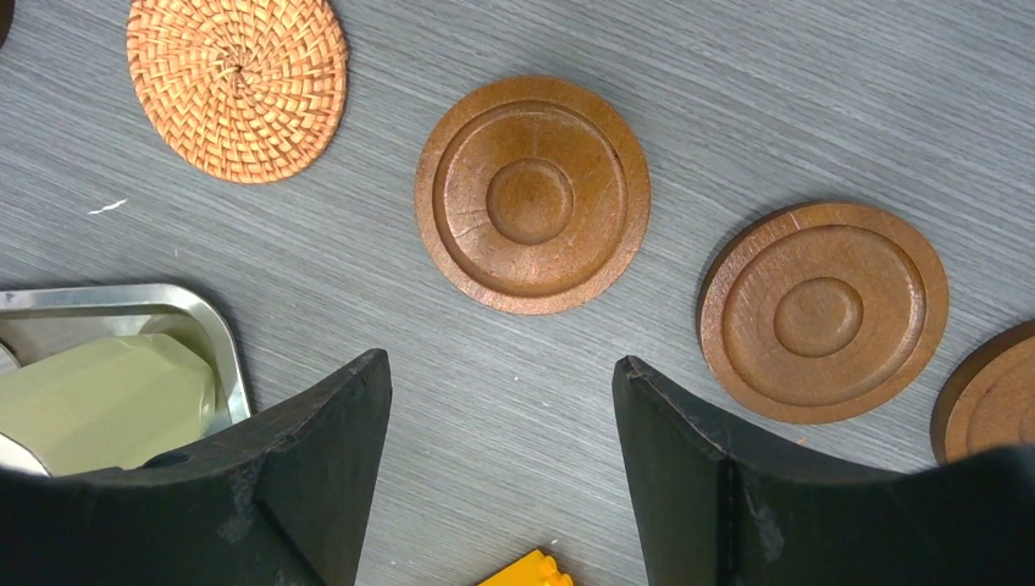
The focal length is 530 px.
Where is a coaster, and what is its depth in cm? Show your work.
Pixel: (533, 177)
Edge pixels: (532, 77), (532, 313)
Size in pixels = 313 - 77 = 236 px
Real size ≈ 10.8 cm
Depth = focal length · real size / size in pixels = 530 · 10.8 / 236 = 24.3 cm
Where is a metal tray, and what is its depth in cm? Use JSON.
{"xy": [51, 318], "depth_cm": 29.8}
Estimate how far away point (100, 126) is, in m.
0.27
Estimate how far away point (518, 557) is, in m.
0.32
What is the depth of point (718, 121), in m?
0.23
